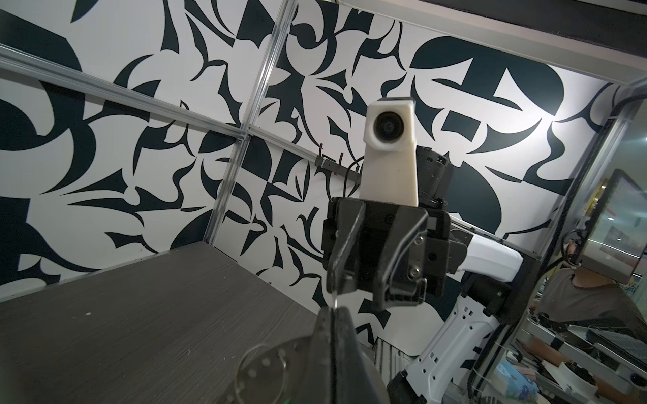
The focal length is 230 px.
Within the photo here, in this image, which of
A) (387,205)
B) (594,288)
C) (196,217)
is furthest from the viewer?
(594,288)

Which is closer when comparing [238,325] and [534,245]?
[238,325]

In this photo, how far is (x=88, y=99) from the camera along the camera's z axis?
450 mm

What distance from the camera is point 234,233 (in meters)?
0.906

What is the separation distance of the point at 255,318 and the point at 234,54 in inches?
29.16

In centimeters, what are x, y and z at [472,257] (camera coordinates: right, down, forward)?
(22.3, 9.6, 35.8)

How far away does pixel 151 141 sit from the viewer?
58.7 cm

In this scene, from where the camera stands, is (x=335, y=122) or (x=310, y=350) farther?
(x=335, y=122)

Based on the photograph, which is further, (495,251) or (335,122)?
(335,122)

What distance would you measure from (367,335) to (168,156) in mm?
824

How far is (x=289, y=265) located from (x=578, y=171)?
3.001 feet

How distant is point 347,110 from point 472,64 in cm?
39.3

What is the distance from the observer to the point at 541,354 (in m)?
1.016

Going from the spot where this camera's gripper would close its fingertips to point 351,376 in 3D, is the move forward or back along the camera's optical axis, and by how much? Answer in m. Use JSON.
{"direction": "back", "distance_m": 0.035}

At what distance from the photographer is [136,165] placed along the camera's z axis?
0.579 metres

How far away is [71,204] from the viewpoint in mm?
487

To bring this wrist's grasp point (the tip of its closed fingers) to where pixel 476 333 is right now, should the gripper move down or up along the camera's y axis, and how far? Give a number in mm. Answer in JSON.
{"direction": "down", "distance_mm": 186}

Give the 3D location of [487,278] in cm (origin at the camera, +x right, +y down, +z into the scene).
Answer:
(28.0, 14.5, 40.7)

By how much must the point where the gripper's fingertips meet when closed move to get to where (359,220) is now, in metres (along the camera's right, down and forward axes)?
(0.020, -0.033, 0.065)

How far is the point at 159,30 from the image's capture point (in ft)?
1.660

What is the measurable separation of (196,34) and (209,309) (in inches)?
26.28

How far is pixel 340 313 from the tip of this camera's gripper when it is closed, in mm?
11

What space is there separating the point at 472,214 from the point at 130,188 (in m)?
0.956

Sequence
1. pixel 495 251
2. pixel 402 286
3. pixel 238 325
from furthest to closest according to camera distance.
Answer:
pixel 238 325
pixel 495 251
pixel 402 286

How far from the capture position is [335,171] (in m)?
0.764

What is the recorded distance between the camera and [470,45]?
67.7cm

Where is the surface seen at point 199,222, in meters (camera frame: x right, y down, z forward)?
(-0.502, 0.102, 0.855)
